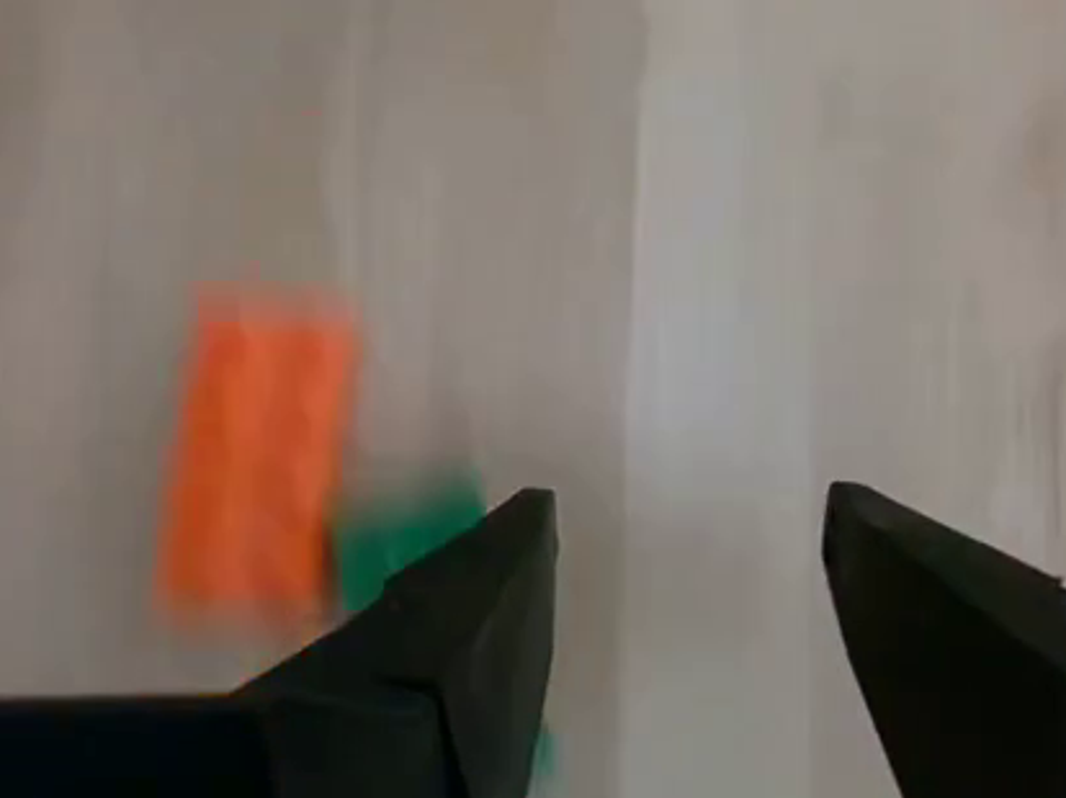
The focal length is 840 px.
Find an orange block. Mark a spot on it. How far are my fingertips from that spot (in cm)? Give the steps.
Where the fingertips would meet: pixel (693, 520), depth ≈ 10.9 cm
Orange block: pixel (256, 449), depth ≈ 16.9 cm
Forward = object depth − fingertip depth = 16.9 − 10.9 = 6.0 cm
Right of the fingertips ≈ -8.3 cm
Down from the fingertips ≈ -0.4 cm
Straight-line distance = √(forward² + right² + down²) = √(6.0² + (-8.3)² + (-0.4)²) = 10.2 cm
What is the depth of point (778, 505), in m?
0.20
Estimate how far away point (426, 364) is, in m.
0.20
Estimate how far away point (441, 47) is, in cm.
20.4
